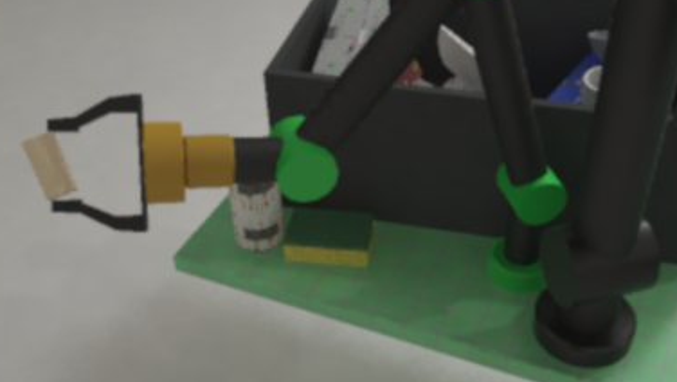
- Is the bowl at x=460, y=58 more in the foreground than the block at x=49, y=164? Answer yes or no.
- no
- how far away is the sponge at x=330, y=236 from the camera in this shot
- about 42.4 in
- Check: pixel x=445, y=370 nearer than 100 in to camera? Answer yes or no.
- yes
- What depth would a depth sensor at the camera report for pixel x=54, y=218?
- about 85.1 in
- camera to pixel x=224, y=352 distance pls
- about 70.2 in
- Quick one: depth of pixel x=355, y=49?
- about 44.4 in
- If you measured from the camera, would pixel x=126, y=107 or pixel x=658, y=191 be closer?
- pixel x=126, y=107
